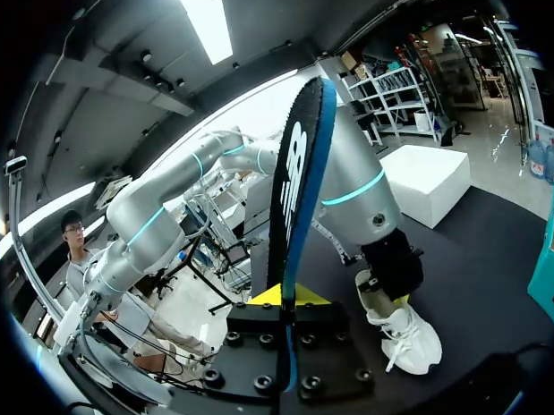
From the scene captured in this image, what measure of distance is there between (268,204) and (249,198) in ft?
2.089

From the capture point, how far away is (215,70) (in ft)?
10.844

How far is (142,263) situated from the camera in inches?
12.05

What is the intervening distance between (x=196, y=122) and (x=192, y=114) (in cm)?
23.1

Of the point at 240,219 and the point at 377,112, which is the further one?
the point at 377,112

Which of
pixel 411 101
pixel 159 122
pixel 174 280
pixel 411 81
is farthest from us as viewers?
pixel 159 122

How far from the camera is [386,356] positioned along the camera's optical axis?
0.257 meters

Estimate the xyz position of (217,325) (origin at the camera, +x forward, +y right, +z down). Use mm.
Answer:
(1715, -678, 1287)

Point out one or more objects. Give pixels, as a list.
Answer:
- dark insole (294, 201)

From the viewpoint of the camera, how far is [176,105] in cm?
307.4

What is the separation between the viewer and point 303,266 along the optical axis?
689 millimetres

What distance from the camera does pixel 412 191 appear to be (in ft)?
1.551

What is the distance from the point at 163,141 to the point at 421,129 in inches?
232.26

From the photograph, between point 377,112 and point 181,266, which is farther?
point 377,112

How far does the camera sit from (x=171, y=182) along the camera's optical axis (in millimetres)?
363

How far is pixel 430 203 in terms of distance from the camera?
0.409 meters

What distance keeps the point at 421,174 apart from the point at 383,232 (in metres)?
0.460

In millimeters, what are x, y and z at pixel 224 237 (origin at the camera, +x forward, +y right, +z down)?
(2189, -639, 356)
